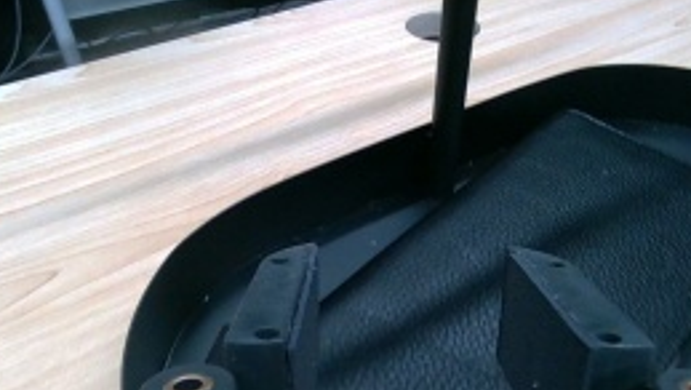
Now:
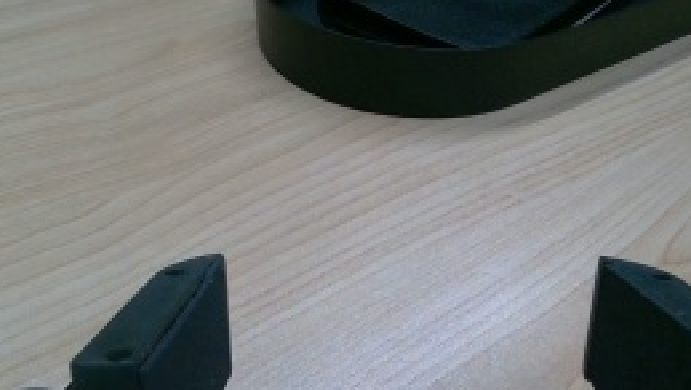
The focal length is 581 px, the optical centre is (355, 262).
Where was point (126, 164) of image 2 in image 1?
out of view
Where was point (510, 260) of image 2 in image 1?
out of view
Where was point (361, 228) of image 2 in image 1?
out of view
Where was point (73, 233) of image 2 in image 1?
out of view
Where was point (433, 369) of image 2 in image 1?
out of view
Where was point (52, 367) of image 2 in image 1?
out of view
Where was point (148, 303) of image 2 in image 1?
on the gripper
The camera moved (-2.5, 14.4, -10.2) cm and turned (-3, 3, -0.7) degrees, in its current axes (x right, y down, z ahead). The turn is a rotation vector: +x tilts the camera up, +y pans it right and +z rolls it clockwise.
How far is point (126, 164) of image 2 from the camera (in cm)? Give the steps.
Match in image 1: out of view, so can't triangulate
Estimated depth: about 21.4 cm
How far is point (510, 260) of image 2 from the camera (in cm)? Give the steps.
Match in image 1: out of view, so can't triangulate
Estimated depth: about 18.9 cm
